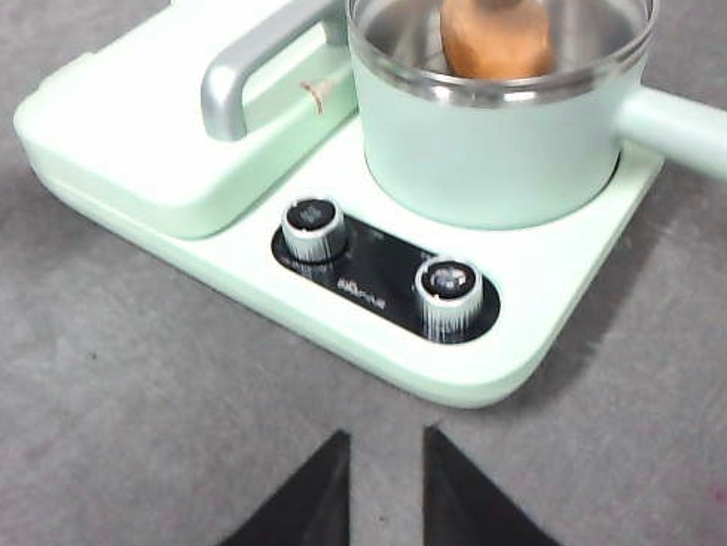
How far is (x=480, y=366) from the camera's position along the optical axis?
12.27 inches

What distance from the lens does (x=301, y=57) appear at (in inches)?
16.33

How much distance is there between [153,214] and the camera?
376 millimetres

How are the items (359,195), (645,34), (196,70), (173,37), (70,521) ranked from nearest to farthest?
(645,34) < (70,521) < (359,195) < (196,70) < (173,37)

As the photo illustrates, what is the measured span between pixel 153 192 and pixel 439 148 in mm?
155

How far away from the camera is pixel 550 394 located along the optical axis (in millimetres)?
359

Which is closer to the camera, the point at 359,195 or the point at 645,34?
the point at 645,34

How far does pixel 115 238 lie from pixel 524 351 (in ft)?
0.98

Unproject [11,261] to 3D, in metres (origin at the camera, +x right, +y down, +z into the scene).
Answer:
(-0.239, -0.008, 0.466)

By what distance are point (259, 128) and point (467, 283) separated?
0.512 ft

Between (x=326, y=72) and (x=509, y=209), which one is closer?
(x=509, y=209)

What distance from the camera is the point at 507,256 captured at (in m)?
0.35

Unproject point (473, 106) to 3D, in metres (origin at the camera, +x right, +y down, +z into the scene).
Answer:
(0.051, -0.077, 0.310)

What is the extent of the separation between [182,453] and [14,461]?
0.09m

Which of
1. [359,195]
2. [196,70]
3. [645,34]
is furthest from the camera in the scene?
[196,70]

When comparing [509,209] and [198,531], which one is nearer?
[198,531]

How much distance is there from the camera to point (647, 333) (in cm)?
37.9

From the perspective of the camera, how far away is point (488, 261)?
354 mm

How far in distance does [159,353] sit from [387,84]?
20.7 centimetres

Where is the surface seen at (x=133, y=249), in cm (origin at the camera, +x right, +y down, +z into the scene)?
(-15.6, -1.6, 46.2)

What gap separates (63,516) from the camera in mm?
342

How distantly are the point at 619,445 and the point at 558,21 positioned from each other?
0.23m

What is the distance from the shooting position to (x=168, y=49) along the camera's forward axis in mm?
453
